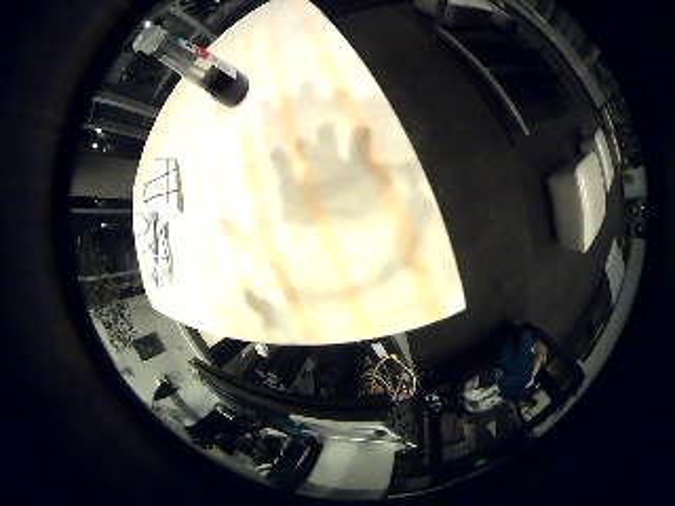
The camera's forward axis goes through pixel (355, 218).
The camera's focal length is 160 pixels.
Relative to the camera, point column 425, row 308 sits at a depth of 12 cm.
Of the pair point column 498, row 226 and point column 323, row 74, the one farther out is point column 498, row 226.
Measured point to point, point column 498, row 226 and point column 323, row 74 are 95 cm apart.
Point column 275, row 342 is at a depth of 15 cm.
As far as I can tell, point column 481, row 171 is 68 cm from the camera.
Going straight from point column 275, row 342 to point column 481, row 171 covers 98 cm.
